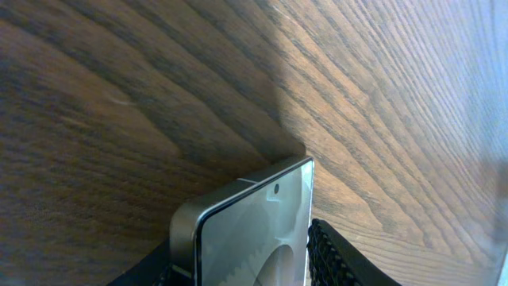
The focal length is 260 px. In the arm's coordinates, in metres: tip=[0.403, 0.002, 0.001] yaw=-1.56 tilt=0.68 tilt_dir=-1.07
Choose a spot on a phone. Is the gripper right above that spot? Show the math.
Phone: pixel (239, 229)
Going straight down, the gripper lands at: (253, 234)
Gap right in the image: about -0.015 m
Gap up in the image: about 0.012 m
Image right, in the arm's axes = (cos(yaw), sin(yaw)) = (cos(-1.56), sin(-1.56)) = (0.011, -1.000)
Image up, in the arm's axes = (-sin(yaw), cos(yaw)) = (1.000, 0.011)
Move = gap right * image right + gap up * image up = -0.015 * (0.011, -1.000) + 0.012 * (1.000, 0.011) = (0.012, 0.015) m
New position = tip + move = (0.403, 0.002) + (0.012, 0.015) = (0.415, 0.017) m
Length of the move = sqrt(0.012^2 + 0.015^2) = 0.019 m
Lined up (within 0.02 m)? 0.019 < 0.02, so yes
